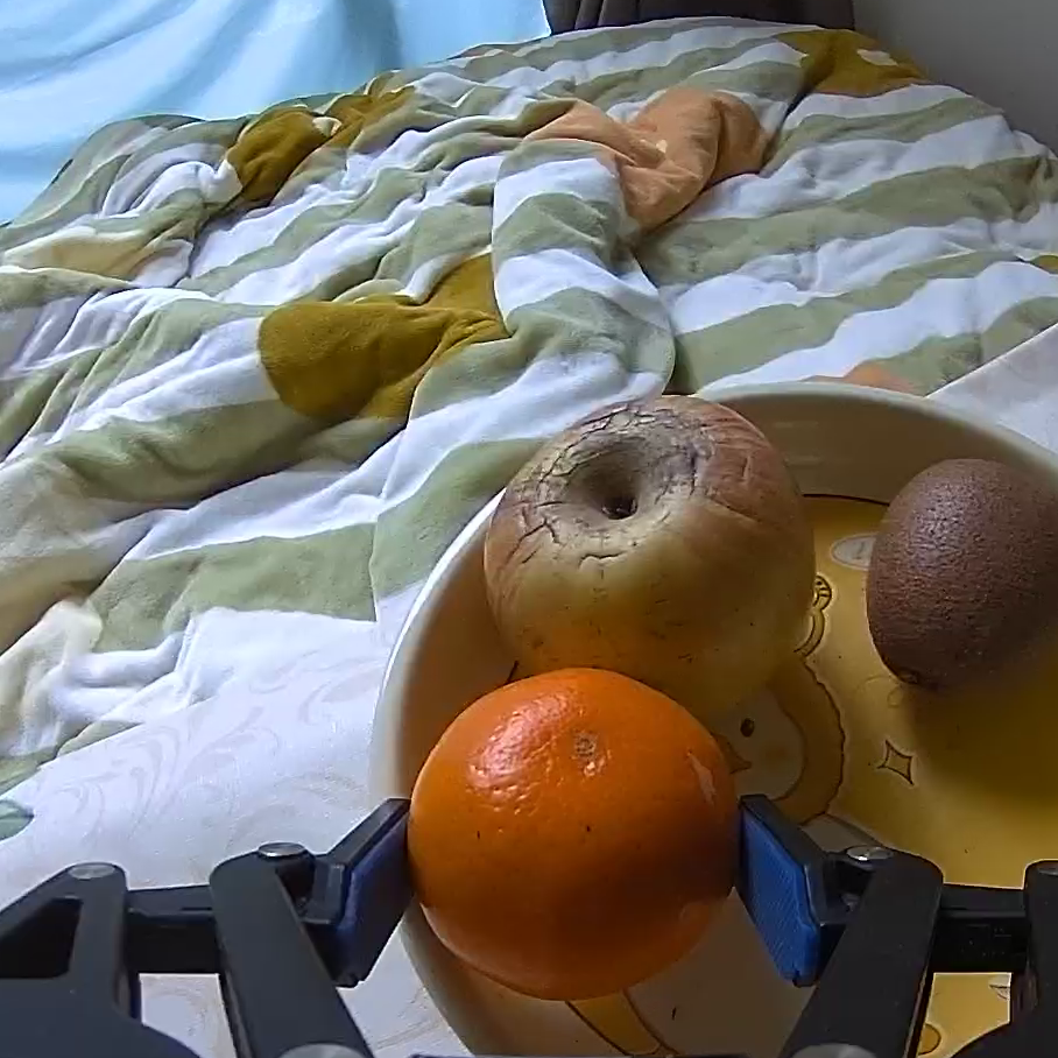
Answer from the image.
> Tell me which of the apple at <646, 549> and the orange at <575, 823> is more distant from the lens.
The apple
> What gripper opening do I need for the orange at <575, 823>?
Approx. 2.0 in
